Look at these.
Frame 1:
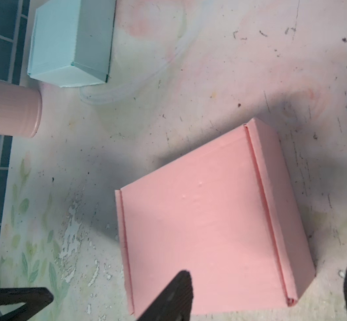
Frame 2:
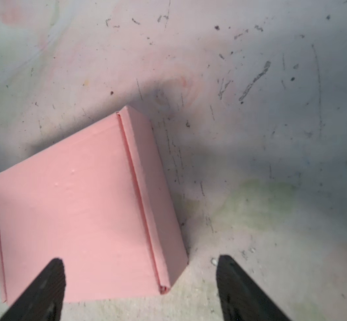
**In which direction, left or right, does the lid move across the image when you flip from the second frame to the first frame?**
Right

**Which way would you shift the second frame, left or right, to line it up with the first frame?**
Right

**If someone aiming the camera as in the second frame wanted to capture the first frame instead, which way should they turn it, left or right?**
Left

